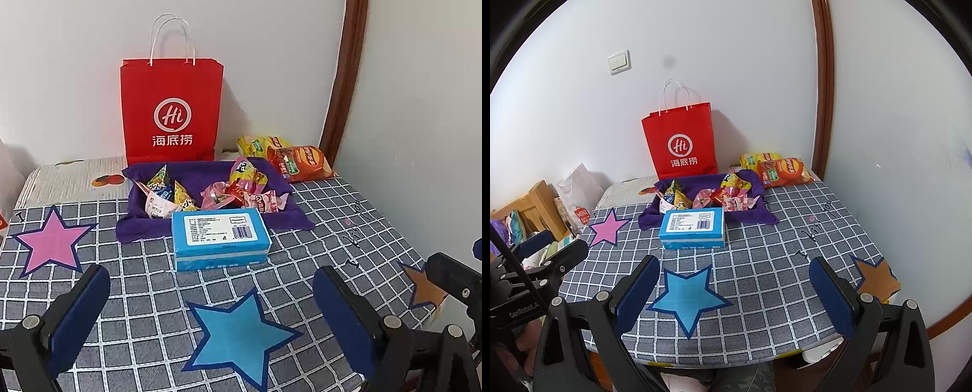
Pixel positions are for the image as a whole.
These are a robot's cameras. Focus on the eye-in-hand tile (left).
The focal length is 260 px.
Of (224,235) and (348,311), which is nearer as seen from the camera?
(348,311)

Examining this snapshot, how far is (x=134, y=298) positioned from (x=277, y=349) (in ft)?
0.732

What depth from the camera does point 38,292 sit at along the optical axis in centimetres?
29.3

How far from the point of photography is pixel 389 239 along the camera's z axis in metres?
0.543

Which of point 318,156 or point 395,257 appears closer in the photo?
point 395,257

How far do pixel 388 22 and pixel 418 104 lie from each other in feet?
0.909

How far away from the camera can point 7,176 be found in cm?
45.2

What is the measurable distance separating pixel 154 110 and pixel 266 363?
1.721ft

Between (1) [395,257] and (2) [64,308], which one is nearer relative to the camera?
(2) [64,308]

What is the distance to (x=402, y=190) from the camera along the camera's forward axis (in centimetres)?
67.4

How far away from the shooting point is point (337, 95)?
81.6cm

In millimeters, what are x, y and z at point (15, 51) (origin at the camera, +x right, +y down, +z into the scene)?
(-538, -363, 370)

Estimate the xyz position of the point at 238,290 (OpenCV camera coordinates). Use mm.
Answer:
(-2, 152, 397)

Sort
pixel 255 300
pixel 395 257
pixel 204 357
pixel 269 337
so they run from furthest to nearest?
pixel 395 257
pixel 255 300
pixel 269 337
pixel 204 357

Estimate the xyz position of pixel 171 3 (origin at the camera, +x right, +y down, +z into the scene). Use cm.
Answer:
(-15.5, -47.2, 48.4)

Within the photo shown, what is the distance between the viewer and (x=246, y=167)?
580 mm

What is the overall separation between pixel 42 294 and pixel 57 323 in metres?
0.361

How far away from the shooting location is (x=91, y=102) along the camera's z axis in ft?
1.805

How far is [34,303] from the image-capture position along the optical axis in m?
0.277

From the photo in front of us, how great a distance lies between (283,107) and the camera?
79.7 cm

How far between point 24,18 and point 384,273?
1.003 metres

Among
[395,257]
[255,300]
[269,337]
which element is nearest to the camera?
[269,337]

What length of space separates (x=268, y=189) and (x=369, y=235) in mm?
270
